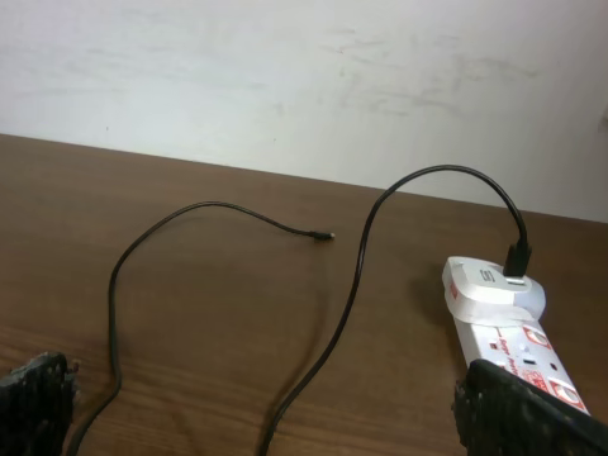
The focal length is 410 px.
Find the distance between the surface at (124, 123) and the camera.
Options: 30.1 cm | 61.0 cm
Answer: 61.0 cm
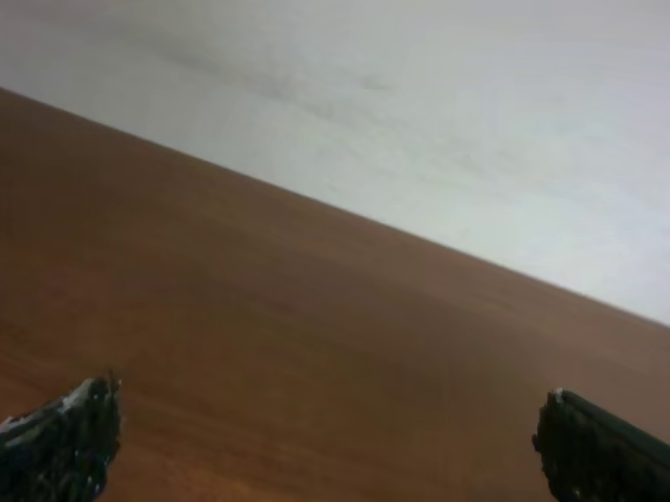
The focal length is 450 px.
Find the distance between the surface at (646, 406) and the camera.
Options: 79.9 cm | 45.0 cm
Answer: 45.0 cm
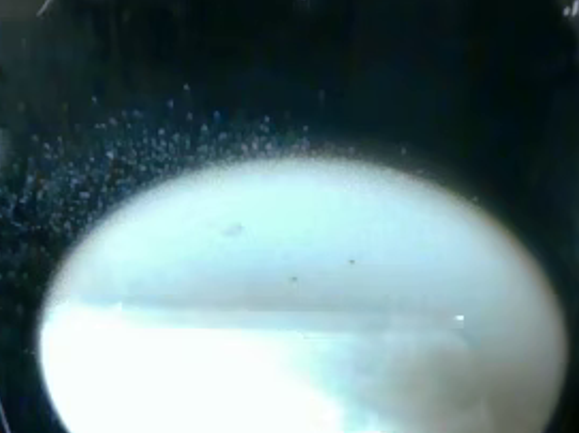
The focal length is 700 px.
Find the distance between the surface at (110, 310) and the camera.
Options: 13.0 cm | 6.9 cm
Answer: 6.9 cm
